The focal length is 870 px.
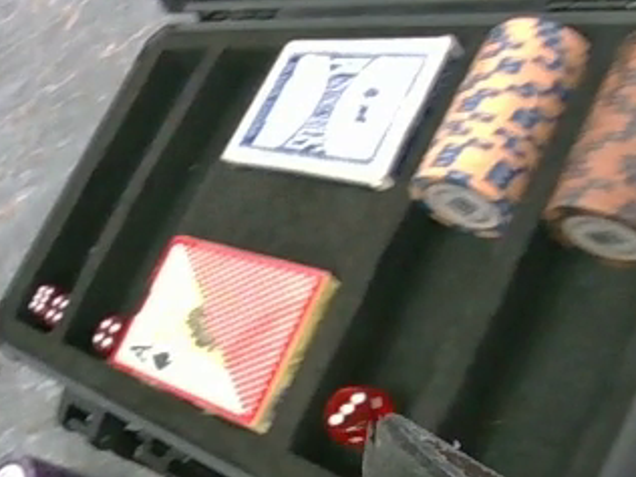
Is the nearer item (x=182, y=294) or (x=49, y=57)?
(x=182, y=294)

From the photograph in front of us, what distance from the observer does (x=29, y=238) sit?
0.588m

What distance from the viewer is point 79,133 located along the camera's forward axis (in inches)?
23.84

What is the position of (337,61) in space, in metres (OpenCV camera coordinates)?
(0.006, -0.076, 0.396)

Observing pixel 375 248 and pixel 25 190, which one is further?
pixel 25 190

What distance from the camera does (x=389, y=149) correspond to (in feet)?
1.152

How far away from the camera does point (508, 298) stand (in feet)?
0.994

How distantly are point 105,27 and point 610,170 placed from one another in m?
0.456

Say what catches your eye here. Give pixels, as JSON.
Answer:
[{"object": "red die", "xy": [355, 413]}]

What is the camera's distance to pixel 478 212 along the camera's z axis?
32.7 centimetres

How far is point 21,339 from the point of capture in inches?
17.06

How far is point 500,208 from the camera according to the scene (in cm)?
31.9

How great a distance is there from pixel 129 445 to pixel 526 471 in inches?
7.23

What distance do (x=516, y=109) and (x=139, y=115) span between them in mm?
238

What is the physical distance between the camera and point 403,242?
1.122 ft

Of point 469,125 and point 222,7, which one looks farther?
point 222,7

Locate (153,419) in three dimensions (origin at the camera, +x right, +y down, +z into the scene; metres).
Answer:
(-0.068, 0.075, 0.353)

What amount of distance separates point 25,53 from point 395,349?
49.7cm
